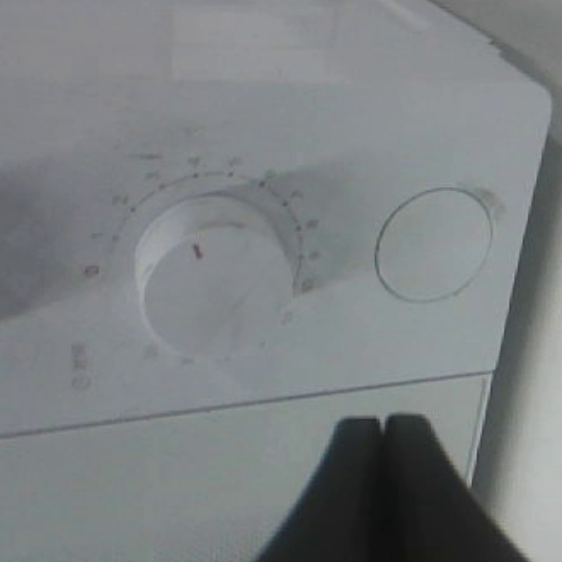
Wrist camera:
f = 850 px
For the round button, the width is 35 millimeters.
